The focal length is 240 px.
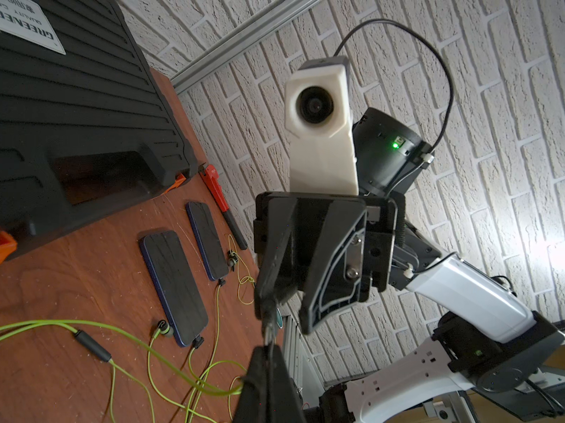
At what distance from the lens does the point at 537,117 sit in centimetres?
59.0

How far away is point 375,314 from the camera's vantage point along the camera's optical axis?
72.8 centimetres

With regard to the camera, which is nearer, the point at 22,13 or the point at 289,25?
the point at 22,13

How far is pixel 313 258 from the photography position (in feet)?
0.402

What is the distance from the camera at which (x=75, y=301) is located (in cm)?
19.8

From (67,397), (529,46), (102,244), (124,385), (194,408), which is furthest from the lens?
(529,46)

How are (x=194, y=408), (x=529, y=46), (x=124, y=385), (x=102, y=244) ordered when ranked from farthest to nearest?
(x=529, y=46) → (x=194, y=408) → (x=102, y=244) → (x=124, y=385)

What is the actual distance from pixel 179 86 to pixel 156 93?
0.374m

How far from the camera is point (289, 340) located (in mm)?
623

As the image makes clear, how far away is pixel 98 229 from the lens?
0.808 ft

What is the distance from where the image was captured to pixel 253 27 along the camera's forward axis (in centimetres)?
59.5

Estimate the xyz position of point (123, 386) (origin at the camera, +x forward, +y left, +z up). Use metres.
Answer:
(0.207, 0.148, -0.152)

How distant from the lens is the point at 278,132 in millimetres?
662

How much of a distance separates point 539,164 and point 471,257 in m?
0.254

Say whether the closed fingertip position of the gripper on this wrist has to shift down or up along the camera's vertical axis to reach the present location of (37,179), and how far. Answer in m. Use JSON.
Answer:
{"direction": "up", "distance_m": 0.072}

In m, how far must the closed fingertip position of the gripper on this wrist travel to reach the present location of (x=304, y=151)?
0.121

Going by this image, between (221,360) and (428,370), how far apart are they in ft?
1.083

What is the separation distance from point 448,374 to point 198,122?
2.460 ft

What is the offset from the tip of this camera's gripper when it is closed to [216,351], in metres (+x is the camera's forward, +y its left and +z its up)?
(0.254, 0.095, -0.145)

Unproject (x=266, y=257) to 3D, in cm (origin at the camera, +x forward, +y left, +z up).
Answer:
(12.0, 0.9, -2.2)

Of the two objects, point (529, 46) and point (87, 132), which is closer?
point (87, 132)

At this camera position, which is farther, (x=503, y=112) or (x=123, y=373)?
(x=503, y=112)

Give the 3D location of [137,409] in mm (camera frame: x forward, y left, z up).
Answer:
(210, 136, -175)

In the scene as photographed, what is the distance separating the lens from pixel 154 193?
0.903 feet

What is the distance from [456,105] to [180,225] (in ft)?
2.222

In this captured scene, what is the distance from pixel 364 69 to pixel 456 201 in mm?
393

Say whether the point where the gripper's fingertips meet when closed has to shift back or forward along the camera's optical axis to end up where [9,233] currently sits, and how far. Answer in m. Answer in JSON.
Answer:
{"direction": "forward", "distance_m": 0.029}
